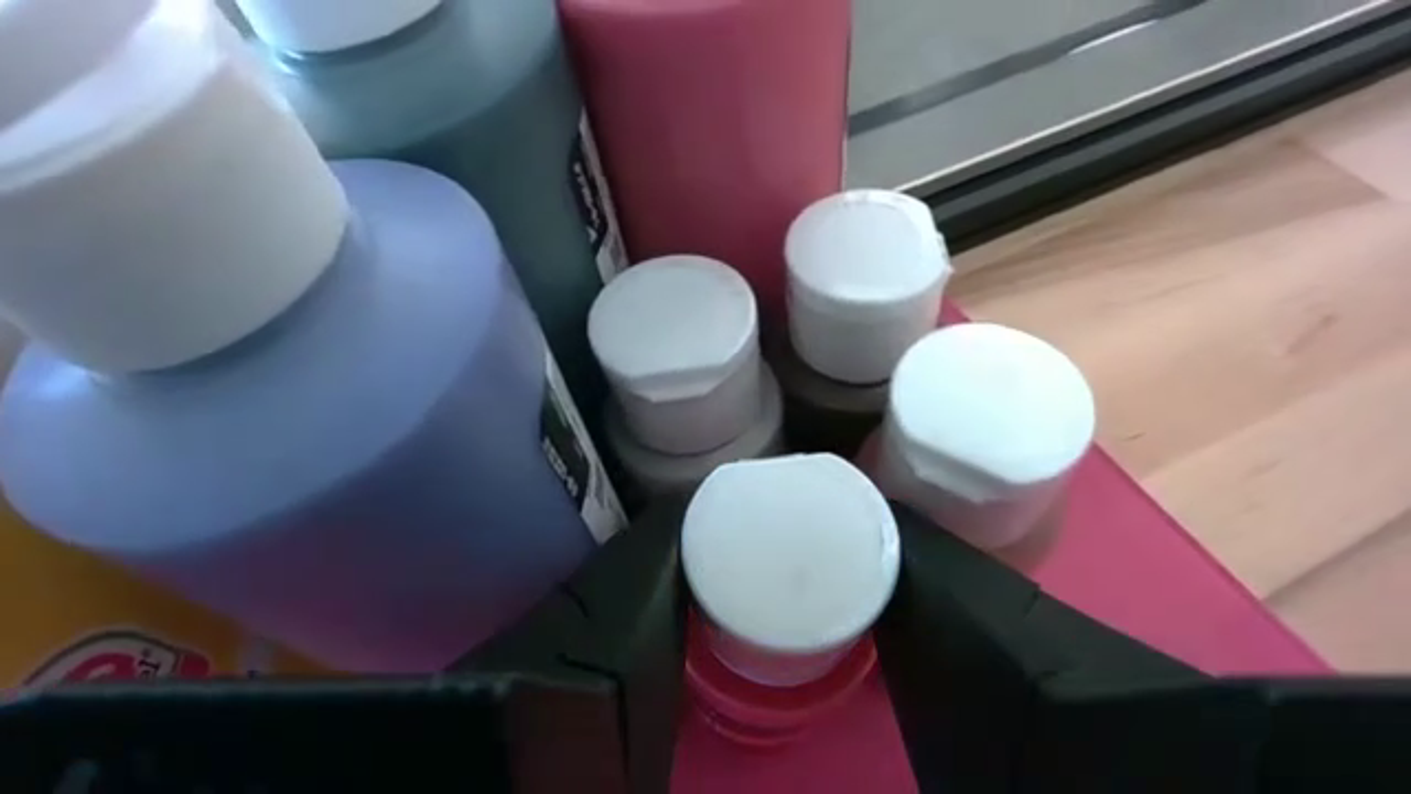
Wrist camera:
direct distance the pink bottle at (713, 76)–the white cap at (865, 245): 0.035 meters.
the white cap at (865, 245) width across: 0.024 meters.
